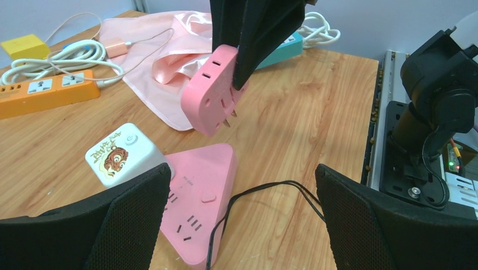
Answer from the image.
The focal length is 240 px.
**Turned a quarter turn counterclockwise, would the pink plug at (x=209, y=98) sit above the orange power strip at (x=29, y=97) in the picture?
(A) no
(B) yes**
B

**After swapping the positions of the pink plug and the blue power strip at (x=289, y=49) in an editor, which side of the blue power strip at (x=289, y=49) is the pink plug on, right or left?
(A) left
(B) right**
B

**With x growing to the right, is centre_x minus the white cube socket at (x=125, y=154)'s x greater than zero?
(A) no
(B) yes**
B

**In which direction, right or left, would the white cube socket at (x=125, y=154) travel across the frame if it were taken away from the middle?
(A) right
(B) left**
B

**If the blue power strip at (x=289, y=49) and the pink triangular socket at (x=204, y=165) traded places, would the pink triangular socket at (x=204, y=165) end up to the right or left of the blue power strip at (x=289, y=49)?
(A) left
(B) right**
B

**In pixel coordinates where y counts downward from the top row, which of the pink triangular socket at (x=204, y=165) or the blue power strip at (x=289, y=49) has the larger y value?
(A) the blue power strip
(B) the pink triangular socket**
B

